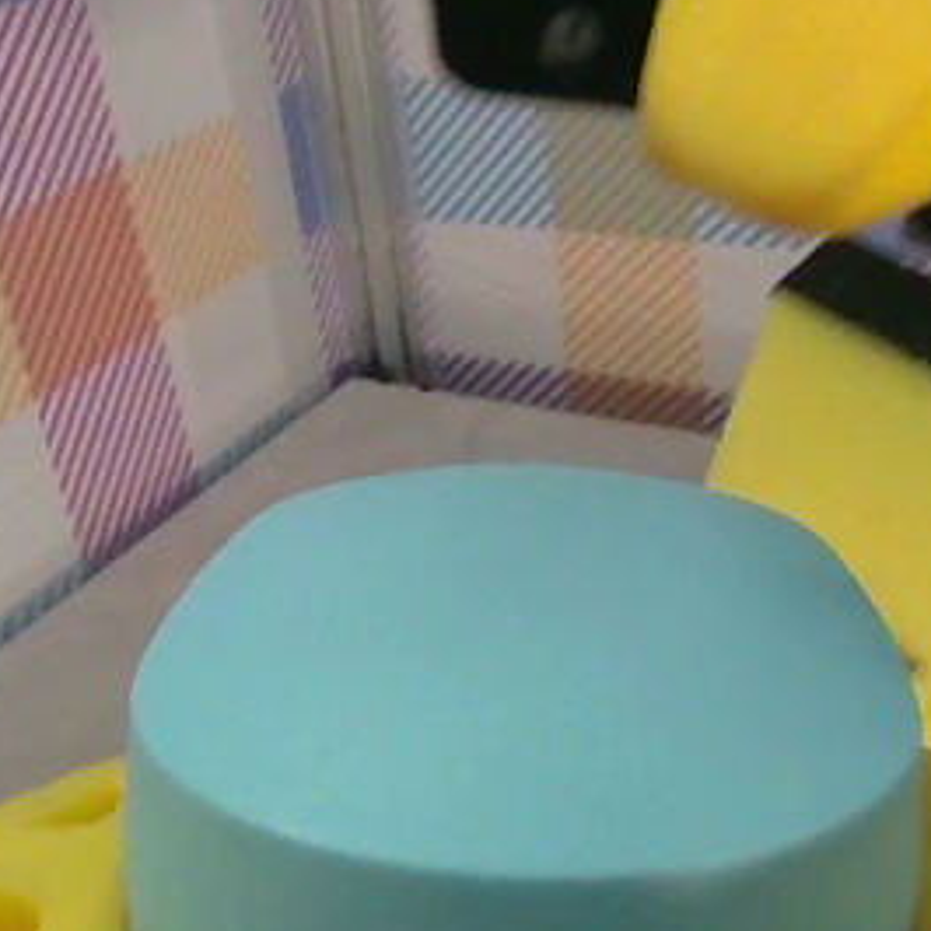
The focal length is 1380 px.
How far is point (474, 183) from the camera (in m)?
0.810
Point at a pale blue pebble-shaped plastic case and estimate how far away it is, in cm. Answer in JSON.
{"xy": [523, 813], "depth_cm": 5.1}
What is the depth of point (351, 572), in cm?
6.8
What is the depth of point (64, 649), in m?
0.588
